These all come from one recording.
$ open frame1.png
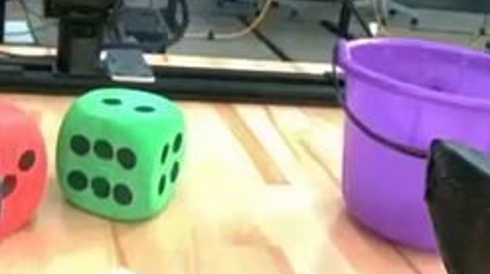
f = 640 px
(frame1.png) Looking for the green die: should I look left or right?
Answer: left
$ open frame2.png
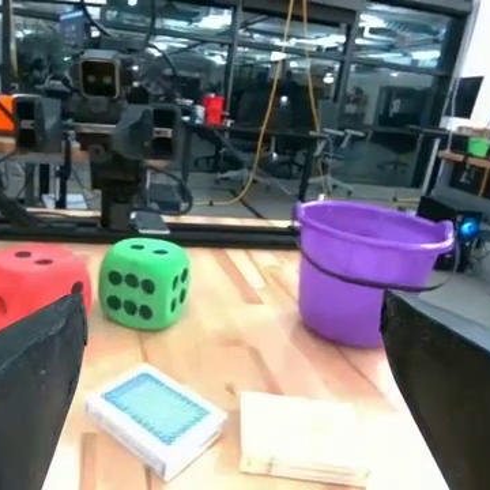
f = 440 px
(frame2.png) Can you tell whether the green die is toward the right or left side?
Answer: left
